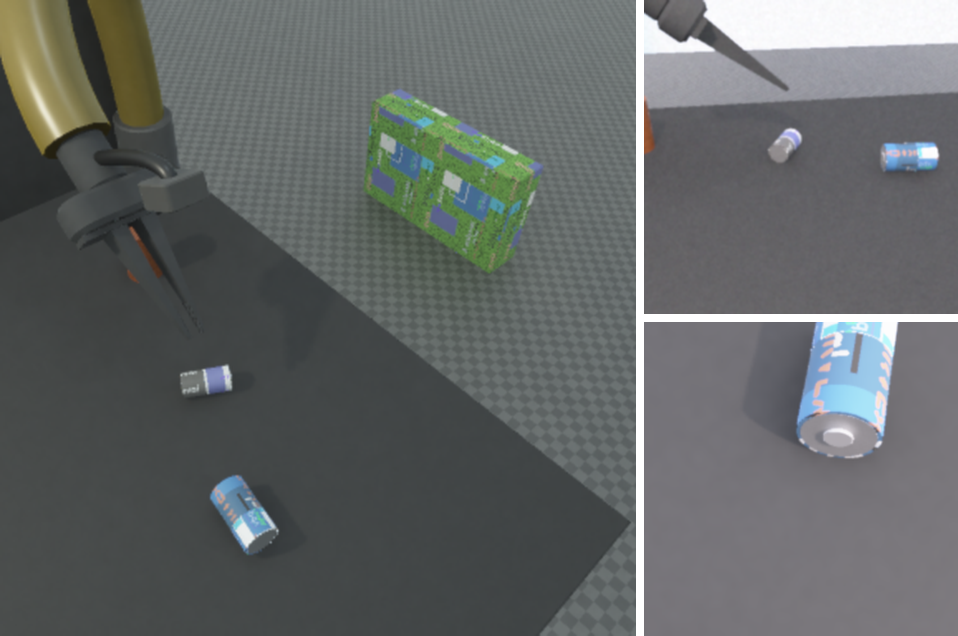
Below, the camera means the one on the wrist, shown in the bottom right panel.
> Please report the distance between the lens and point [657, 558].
23.0cm
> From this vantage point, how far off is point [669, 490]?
24.3cm
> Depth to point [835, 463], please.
26.8cm
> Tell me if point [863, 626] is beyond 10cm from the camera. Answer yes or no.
yes
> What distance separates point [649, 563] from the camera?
22.8cm
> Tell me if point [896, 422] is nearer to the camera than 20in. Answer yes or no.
yes
